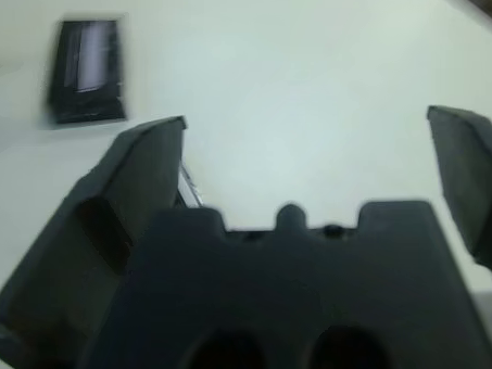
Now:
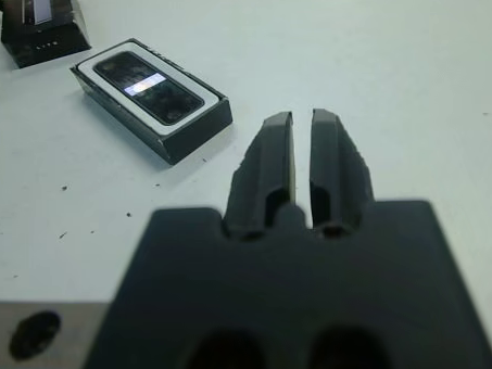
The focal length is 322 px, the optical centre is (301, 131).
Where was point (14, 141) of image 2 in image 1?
[20, 231]
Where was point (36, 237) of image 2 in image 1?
out of view
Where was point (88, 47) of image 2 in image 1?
[124, 118]
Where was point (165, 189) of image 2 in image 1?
hidden
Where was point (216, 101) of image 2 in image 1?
hidden
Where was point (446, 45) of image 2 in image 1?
hidden
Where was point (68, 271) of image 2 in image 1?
out of view
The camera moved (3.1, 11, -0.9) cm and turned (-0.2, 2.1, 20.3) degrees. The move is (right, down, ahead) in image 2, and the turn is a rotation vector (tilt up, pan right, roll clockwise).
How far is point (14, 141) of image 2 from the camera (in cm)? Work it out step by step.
Match in image 1: (20, 231)
Lens distortion: small
Without the rotation = (20, 231) rotated by (0.2, -2.1, -20.3) degrees = (54, 329)
Parallax in y = 329 − 141 = 188 px
Pixels from centre = 329 − 131 = 198 px
Depth = (focal length × move down − pixels from centre × move ahead) / parallax = (322 × 11 − 198 × (-0.9)) / 188 = (3542 − (-178.2)) / 188 = 3720.2 / 188 = 19.8 cm
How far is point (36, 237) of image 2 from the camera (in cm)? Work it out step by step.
Match in image 1: out of view, so can't triangulate
Depth ≈ 15.4 cm
